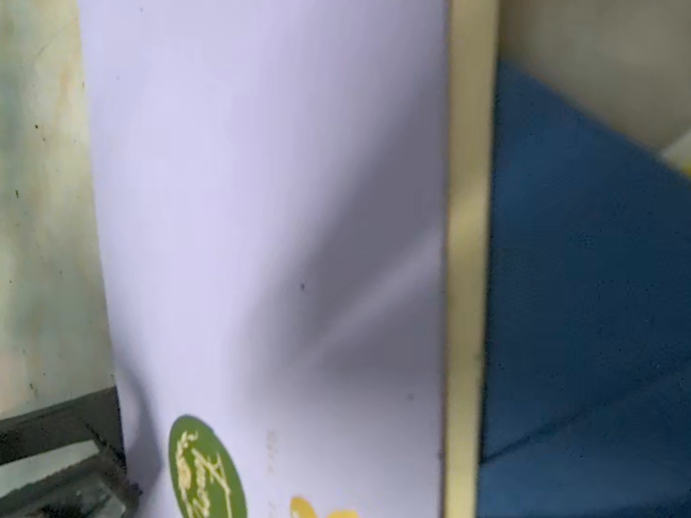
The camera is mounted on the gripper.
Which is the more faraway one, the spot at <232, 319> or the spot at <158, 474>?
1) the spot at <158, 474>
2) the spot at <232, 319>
1
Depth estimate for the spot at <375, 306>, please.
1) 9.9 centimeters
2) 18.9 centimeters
1
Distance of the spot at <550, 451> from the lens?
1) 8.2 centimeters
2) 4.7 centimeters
1
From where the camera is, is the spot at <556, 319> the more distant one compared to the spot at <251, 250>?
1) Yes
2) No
2
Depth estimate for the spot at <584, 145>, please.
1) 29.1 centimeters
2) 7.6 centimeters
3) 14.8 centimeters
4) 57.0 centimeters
2
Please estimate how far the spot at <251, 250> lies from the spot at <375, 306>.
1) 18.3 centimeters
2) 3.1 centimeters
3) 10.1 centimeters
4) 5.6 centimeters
2
